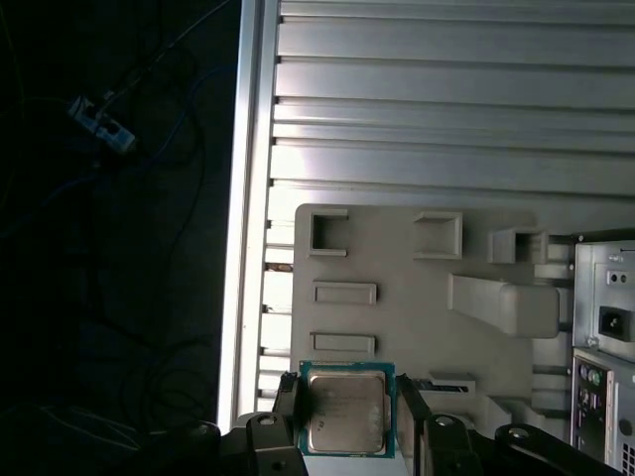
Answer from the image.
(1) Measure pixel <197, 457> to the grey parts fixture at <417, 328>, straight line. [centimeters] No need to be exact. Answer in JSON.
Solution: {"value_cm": 28}
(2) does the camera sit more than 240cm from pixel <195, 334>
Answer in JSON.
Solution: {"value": false}
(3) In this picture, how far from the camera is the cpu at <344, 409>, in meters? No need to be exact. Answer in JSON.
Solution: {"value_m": 0.15}
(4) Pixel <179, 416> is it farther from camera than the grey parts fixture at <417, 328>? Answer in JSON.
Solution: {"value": true}
